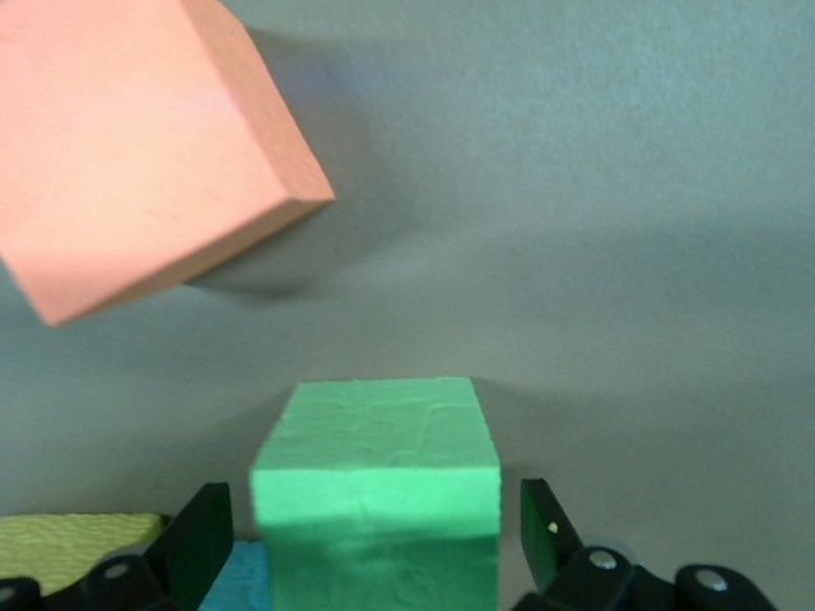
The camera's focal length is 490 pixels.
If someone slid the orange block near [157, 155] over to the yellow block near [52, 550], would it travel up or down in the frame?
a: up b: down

b: down

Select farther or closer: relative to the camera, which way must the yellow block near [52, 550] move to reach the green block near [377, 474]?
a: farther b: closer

b: closer

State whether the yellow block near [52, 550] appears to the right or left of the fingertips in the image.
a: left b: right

a: left

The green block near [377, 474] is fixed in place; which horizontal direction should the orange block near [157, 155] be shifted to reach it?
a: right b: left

a: right

